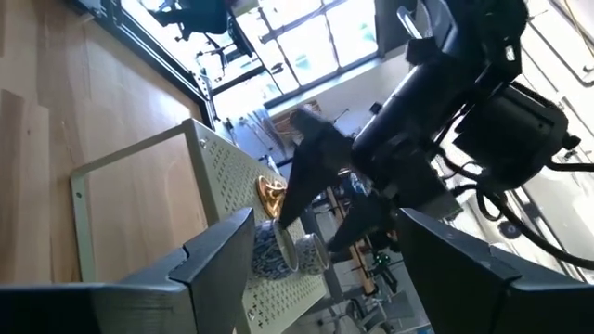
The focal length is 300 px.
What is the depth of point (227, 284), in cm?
7.7
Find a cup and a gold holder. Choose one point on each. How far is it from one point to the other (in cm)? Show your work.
Cup: pixel (275, 263), depth ≈ 30.3 cm
Gold holder: pixel (271, 190), depth ≈ 43.9 cm
Offset across the image ≈ 6.5 cm
Depth offset = 43.9 − 30.3 = 13.6 cm
Total distance = √(offset across the image² + depth offset²) = √(6.5² + 13.6²) = 15.1 cm
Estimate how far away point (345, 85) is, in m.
3.856
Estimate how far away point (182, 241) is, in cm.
46.3
